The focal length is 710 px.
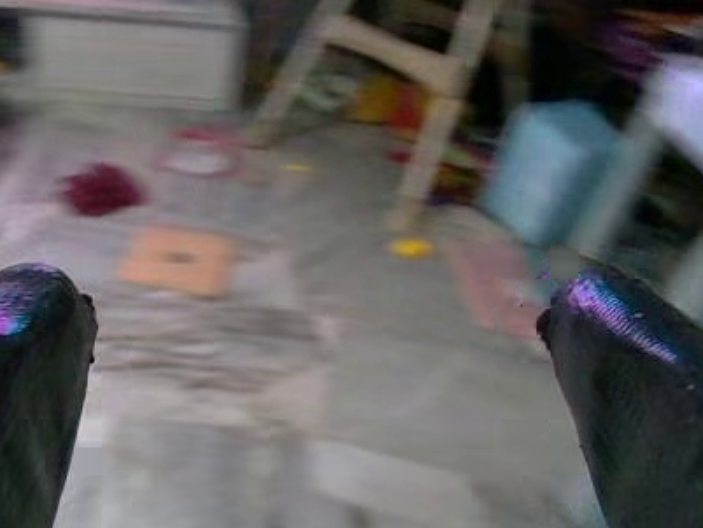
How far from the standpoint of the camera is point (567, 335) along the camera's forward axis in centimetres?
10.0

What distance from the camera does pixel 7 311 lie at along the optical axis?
0.252 feet

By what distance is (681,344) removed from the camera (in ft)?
0.263

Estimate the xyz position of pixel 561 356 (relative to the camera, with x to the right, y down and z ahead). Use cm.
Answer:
(2.9, 1.3, 10.2)

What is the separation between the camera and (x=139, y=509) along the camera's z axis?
0.965 meters

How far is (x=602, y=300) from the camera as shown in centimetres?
9.3

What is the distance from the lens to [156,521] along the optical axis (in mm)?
957

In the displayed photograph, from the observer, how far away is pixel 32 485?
0.245 feet

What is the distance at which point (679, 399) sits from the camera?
3.00 inches

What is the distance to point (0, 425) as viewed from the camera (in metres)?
0.064

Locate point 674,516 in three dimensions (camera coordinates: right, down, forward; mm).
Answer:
(33, 26, 77)

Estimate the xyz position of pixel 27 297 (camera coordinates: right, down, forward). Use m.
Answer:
(-0.039, 0.004, 0.081)
